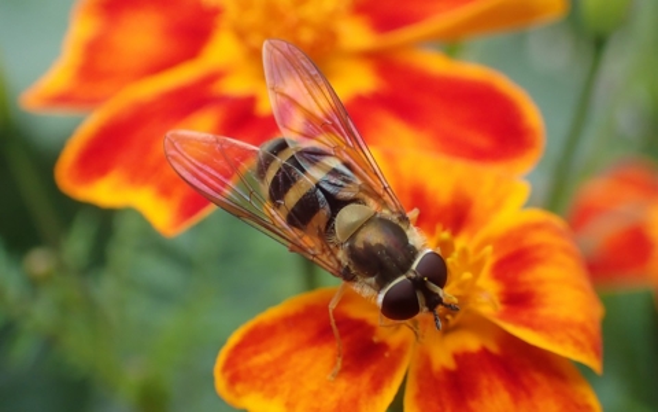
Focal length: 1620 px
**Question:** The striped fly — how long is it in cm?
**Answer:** 1.2 cm

